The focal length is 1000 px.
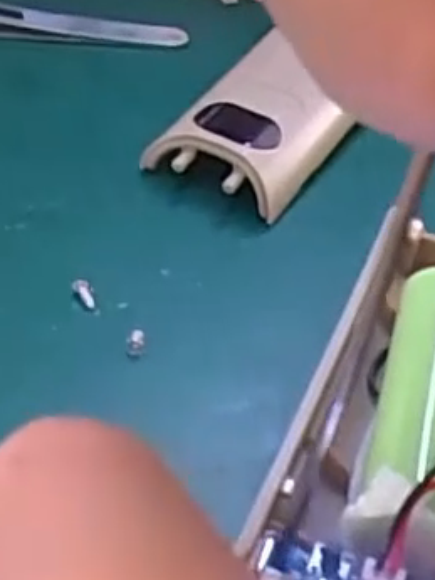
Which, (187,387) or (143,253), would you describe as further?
(143,253)

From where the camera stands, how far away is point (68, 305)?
19.8cm

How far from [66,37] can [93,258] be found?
92 mm

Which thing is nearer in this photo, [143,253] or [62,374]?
[62,374]

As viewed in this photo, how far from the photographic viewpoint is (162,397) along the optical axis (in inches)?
7.26

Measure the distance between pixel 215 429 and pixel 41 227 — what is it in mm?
63

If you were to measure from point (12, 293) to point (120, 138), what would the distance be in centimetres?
6.2

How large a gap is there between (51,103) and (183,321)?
0.09 metres

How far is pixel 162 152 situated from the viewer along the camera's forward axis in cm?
22.8

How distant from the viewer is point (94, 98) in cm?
25.6

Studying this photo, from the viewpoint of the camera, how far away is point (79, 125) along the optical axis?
0.25 meters

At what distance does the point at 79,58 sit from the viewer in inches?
10.61

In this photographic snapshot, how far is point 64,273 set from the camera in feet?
0.67

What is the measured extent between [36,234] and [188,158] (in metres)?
0.04

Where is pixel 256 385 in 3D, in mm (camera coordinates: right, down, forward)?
(7, 18, 187)

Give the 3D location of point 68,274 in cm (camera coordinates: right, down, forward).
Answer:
(-3.1, -0.3, 20.4)

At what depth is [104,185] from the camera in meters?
0.23

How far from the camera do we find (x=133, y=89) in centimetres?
26.0

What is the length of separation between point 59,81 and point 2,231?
2.68 inches

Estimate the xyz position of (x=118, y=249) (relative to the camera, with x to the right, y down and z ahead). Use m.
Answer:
(-0.021, -0.009, 0.212)

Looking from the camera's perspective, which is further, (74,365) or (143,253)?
(143,253)
